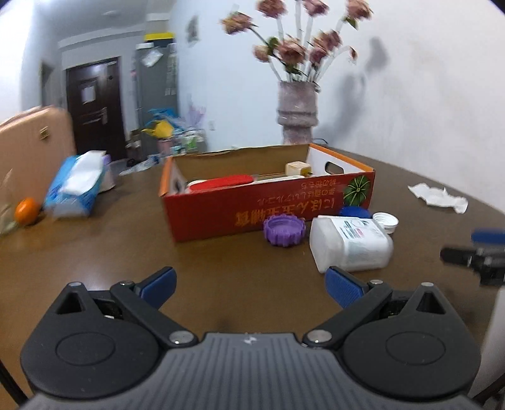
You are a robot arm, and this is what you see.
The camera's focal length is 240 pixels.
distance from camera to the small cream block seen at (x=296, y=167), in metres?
0.491 m
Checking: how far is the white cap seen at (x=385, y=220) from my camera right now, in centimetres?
31.0 cm
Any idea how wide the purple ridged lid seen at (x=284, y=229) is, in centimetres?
5.4 cm
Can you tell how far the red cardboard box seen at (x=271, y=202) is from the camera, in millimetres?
312 mm
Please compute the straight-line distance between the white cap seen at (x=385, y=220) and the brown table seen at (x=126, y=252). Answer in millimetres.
372 mm
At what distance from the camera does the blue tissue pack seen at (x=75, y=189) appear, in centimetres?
34.7 cm
